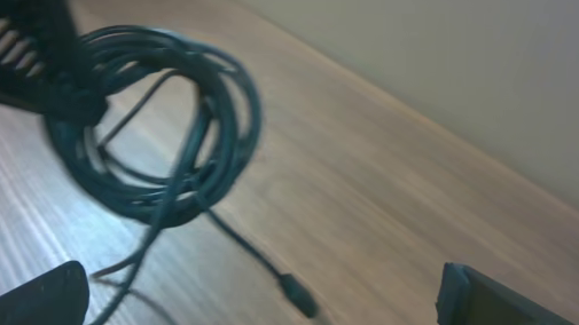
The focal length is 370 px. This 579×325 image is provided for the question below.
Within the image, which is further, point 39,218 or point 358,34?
point 358,34

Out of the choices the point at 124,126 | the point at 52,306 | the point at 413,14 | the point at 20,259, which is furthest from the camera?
the point at 413,14

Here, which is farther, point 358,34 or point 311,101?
point 358,34

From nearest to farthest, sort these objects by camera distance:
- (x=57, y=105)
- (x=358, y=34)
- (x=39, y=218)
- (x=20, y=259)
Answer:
(x=57, y=105) < (x=20, y=259) < (x=39, y=218) < (x=358, y=34)

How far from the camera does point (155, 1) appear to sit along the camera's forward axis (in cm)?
68.4

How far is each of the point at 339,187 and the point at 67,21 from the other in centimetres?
36.0

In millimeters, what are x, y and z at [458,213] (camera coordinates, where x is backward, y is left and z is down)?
(-469, -206, 62)

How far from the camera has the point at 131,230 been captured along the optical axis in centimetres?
35.1

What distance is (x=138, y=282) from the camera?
320mm

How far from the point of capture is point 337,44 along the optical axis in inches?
26.01

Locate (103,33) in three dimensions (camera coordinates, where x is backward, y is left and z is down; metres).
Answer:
(-0.163, 0.086, -0.059)

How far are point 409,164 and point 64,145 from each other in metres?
0.448

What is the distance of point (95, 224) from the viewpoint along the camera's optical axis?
347 millimetres

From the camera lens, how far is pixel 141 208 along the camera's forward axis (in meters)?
0.149

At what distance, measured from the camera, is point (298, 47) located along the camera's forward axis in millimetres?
677

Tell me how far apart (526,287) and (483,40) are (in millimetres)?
317

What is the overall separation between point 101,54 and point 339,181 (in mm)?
343

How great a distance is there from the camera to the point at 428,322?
0.360 meters

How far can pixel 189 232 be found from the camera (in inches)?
14.38

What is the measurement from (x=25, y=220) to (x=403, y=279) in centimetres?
36.8

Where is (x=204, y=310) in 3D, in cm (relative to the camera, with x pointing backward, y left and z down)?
(-31.8, 7.3, 12.6)
